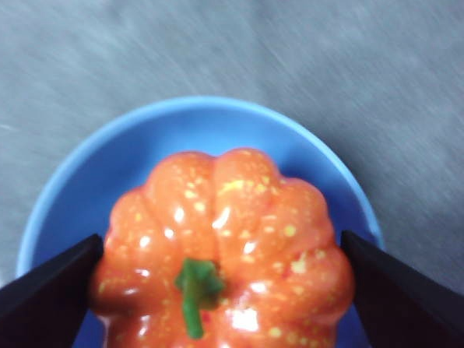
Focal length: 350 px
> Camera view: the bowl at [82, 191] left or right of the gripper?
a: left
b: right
a
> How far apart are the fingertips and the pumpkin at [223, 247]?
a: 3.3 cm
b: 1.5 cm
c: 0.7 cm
a
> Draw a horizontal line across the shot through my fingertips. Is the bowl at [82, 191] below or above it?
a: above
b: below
a
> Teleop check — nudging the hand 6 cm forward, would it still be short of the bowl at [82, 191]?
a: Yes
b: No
b
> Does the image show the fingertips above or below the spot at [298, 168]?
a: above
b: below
b
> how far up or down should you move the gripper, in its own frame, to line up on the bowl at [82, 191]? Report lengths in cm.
0.5 cm up
